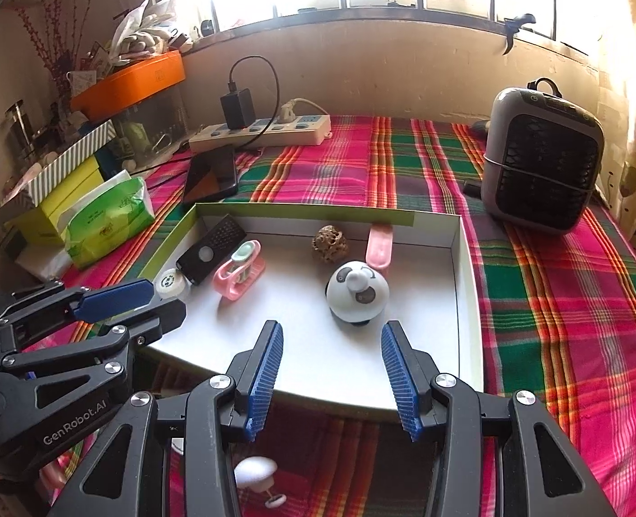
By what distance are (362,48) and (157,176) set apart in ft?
1.425

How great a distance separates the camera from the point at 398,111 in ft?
1.551

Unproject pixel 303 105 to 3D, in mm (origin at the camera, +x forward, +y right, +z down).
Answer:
(463, -29, -285)

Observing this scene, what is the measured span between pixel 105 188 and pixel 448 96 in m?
0.574

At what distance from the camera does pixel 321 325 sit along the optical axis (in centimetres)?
18.5

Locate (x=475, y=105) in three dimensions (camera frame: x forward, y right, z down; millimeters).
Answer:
(412, 300, -297)

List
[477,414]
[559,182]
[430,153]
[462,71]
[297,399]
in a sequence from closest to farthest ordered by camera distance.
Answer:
[477,414]
[297,399]
[559,182]
[430,153]
[462,71]

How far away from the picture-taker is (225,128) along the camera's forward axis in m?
0.450

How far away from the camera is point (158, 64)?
0.379 meters

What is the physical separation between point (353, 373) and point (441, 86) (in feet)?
1.676

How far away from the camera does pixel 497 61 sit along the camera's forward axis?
332 mm

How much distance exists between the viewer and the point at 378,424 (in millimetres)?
133

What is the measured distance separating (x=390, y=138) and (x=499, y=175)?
8.77 inches

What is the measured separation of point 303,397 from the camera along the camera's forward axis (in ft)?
0.393

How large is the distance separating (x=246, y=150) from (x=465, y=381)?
16.53 inches

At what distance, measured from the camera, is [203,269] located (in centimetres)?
21.5

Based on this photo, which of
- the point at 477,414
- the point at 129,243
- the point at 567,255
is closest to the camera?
the point at 477,414

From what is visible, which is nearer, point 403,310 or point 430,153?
point 403,310

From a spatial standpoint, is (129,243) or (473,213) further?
(129,243)

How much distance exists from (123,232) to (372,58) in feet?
1.619

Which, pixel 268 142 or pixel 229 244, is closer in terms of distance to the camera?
pixel 229 244

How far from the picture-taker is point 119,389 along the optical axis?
0.077 metres

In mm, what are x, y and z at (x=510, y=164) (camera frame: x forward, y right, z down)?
(189, 165, -82)
